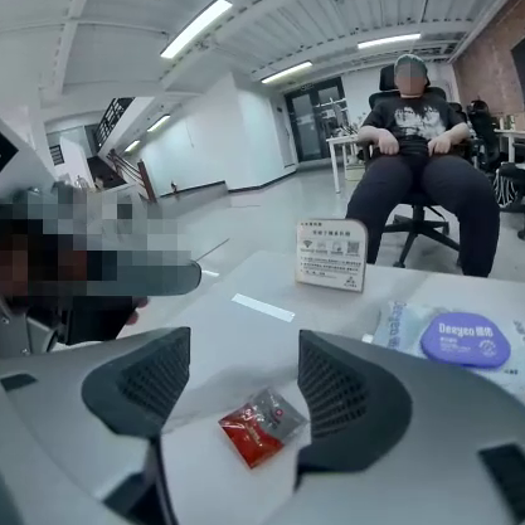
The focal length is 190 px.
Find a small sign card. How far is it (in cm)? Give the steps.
Pixel: (331, 246)
Edges: (297, 253), (365, 256)
Apparent size = √((365 − 297)² + (256 − 253)²) = 68 px
Physical size ≈ 11.1 cm
Depth = focal length × physical size ÷ apparent size = 190 × 11.1 ÷ 68 = 31.0 cm
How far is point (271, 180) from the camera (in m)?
4.74
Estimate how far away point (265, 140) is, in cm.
438.2
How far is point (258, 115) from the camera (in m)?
4.10
